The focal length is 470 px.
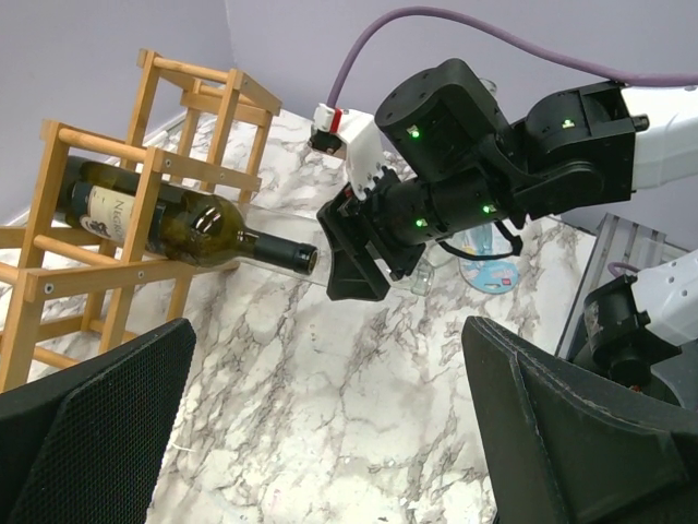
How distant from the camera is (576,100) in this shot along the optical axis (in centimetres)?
32.1

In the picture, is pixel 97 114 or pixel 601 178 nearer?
pixel 601 178

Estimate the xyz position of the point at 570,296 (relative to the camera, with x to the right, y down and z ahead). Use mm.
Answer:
(304, 47, 642)

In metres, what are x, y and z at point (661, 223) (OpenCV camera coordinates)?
(0.476, -0.059, 0.713)

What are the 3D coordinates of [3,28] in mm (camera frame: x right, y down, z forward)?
(-420, -283, 574)

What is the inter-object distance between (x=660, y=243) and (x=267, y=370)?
615mm

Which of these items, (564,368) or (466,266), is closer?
(564,368)

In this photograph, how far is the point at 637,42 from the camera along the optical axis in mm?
578

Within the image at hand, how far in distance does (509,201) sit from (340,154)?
0.145 metres

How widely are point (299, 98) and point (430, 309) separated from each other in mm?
530

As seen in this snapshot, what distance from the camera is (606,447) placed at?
0.070 meters

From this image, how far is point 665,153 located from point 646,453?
11.95 inches

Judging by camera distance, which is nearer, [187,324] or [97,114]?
[187,324]

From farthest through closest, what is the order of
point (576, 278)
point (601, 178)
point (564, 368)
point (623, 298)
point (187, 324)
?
1. point (576, 278)
2. point (623, 298)
3. point (601, 178)
4. point (187, 324)
5. point (564, 368)

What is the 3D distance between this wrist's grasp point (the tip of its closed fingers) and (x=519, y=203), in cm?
23.0

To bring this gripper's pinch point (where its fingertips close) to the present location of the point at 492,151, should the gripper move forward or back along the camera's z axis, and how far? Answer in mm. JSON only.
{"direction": "forward", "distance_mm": 172}

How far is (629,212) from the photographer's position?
2.394 ft

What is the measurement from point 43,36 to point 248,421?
0.560m

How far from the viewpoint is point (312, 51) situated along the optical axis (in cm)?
83.9

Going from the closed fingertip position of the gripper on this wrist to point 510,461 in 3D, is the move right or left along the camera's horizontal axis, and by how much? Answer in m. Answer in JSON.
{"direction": "right", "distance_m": 0.045}

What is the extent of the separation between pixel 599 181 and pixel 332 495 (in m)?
0.368

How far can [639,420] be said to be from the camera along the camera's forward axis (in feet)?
0.226

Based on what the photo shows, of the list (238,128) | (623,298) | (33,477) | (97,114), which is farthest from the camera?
(238,128)

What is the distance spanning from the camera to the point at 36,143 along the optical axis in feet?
2.191

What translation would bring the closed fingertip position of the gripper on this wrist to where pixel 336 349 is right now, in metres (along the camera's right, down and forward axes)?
(-0.008, 0.085, 0.419)

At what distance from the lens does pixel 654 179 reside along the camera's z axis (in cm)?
31.2

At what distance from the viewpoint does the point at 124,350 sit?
4.31 inches
